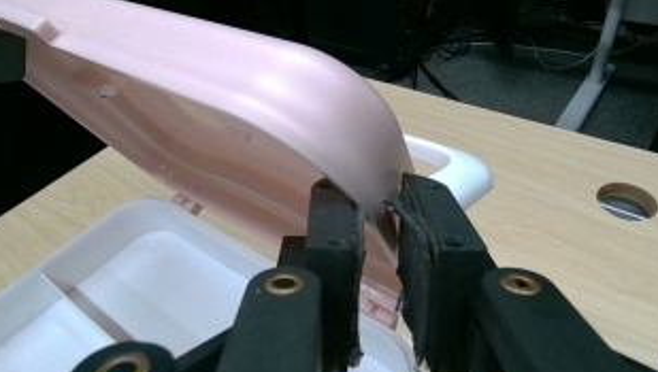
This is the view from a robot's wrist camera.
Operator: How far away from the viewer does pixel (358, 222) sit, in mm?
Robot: 89 mm
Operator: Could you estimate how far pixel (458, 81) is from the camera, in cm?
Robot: 178.0 cm
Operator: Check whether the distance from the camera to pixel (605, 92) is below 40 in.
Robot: No
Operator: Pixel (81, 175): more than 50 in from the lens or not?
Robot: No
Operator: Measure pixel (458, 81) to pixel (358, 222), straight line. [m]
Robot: 1.810 m
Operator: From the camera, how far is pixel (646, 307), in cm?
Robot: 34.1 cm
